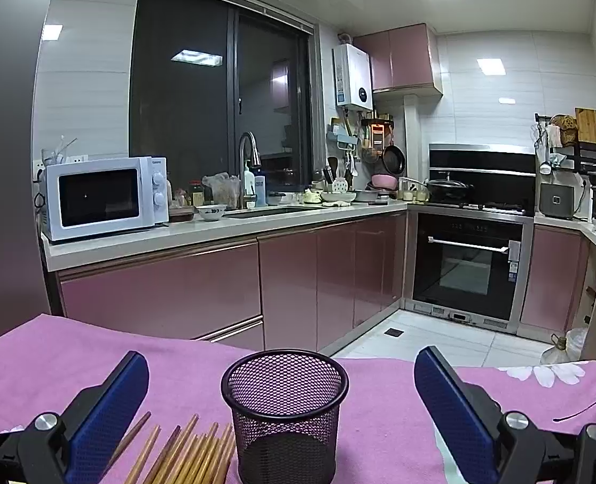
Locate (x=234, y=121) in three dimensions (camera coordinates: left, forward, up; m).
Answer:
(0.372, 1.838, 0.723)

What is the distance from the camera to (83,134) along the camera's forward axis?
3.603 feet

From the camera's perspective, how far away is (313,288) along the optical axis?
1489mm

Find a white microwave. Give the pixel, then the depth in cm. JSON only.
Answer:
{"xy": [104, 197], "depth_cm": 91.2}

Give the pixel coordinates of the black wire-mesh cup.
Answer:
(286,427)

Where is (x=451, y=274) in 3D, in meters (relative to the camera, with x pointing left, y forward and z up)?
(-1.066, 2.095, -0.210)

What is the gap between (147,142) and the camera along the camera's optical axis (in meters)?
1.423

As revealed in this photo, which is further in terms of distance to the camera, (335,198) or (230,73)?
(335,198)

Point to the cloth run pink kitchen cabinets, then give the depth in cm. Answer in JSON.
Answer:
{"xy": [171, 288], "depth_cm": 94.1}

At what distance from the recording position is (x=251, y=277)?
1.192m

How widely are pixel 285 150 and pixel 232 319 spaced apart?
1.470 m

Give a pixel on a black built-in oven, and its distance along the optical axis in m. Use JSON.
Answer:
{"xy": [468, 262], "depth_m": 1.992}

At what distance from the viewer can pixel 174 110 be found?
1.520 metres

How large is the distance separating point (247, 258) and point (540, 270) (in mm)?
1735

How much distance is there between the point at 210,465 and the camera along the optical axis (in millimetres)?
220

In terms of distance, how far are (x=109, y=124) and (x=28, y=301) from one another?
0.928 meters

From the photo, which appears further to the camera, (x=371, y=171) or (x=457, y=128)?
(x=371, y=171)

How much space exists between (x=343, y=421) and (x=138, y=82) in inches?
64.51

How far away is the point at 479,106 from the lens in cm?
216.0

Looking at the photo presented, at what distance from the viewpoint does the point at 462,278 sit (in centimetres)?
204.0
